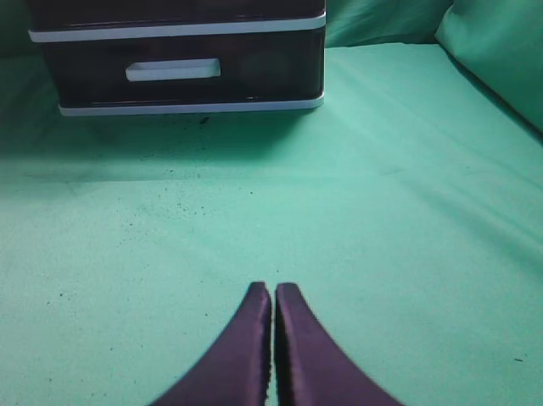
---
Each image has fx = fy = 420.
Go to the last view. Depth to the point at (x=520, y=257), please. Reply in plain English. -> Around 289 millimeters.
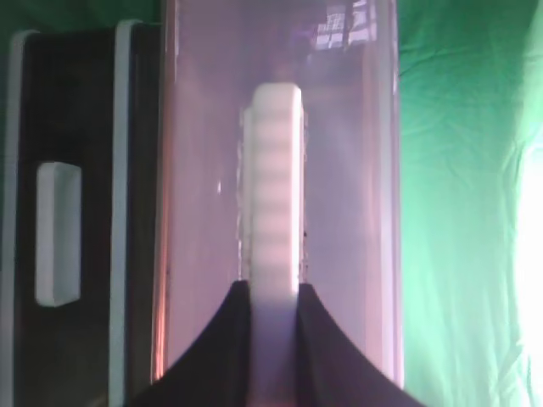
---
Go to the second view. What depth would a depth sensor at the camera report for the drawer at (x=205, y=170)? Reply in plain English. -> I'd estimate 289 millimeters.
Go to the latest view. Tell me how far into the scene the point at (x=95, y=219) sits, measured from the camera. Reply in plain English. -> The depth is 307 millimeters.
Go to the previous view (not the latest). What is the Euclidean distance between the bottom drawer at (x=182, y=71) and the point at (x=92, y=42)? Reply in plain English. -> approx 111 millimeters
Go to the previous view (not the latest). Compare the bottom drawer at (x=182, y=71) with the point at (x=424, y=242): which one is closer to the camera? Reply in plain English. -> That would be the point at (x=424, y=242).
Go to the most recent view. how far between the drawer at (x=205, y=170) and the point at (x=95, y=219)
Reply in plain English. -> Close to 92 millimeters.
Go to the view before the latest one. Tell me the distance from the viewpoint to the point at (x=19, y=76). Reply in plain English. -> The depth is 653 millimeters.
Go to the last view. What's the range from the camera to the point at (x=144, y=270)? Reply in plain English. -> Roughly 297 millimeters.
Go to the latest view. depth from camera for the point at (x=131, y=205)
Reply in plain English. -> Its depth is about 302 millimeters.
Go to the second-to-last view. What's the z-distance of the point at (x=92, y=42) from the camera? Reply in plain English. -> Roughly 465 millimeters from the viewpoint.
